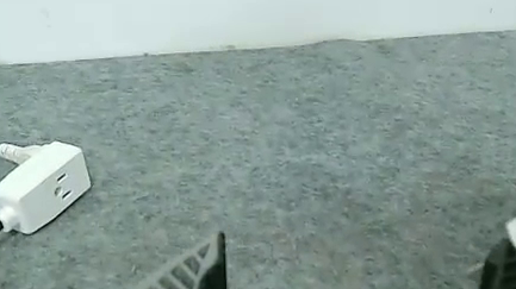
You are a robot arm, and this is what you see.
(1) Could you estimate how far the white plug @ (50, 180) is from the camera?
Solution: approximately 291 mm
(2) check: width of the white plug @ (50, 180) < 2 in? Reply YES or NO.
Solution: YES
